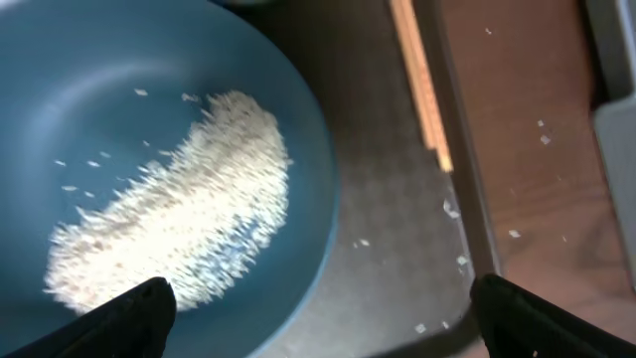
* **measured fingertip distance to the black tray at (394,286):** 0.145 m
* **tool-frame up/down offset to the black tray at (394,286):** 0.093 m down
